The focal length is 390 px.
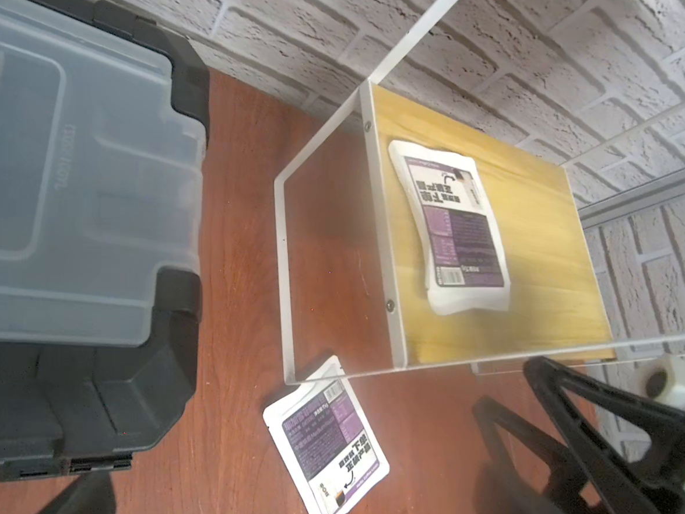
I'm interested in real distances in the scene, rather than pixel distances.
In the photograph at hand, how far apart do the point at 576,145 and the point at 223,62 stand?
20.37 inches

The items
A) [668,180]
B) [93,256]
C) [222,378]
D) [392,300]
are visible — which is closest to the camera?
[93,256]

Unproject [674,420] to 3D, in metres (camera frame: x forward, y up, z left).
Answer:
(0.208, -0.074, -0.158)

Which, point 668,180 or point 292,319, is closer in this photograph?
point 292,319

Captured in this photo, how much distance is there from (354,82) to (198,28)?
0.604 ft

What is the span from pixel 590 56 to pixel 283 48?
1.140 feet

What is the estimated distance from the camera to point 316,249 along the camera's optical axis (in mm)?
434

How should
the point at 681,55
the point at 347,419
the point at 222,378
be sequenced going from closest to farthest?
1. the point at 222,378
2. the point at 347,419
3. the point at 681,55

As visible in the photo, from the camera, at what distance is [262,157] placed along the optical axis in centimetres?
42.4

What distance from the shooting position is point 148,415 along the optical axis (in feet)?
0.49

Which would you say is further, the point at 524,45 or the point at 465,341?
the point at 524,45

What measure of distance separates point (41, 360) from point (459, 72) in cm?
48.6

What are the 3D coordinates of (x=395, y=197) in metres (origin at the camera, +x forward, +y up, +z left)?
(0.284, 0.039, -0.036)

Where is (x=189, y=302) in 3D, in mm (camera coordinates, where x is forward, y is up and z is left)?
(160, -18, 65)

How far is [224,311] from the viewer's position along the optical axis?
35.0cm

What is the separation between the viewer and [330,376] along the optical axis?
382 millimetres

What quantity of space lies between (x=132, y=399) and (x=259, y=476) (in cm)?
22.7

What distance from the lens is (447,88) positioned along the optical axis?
49.6 cm

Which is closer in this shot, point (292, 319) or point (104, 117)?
point (104, 117)

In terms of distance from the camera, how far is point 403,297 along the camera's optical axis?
0.26 metres

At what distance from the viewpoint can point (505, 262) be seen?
319 mm

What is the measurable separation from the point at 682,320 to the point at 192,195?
2.548 ft

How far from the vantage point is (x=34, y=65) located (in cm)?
14.5
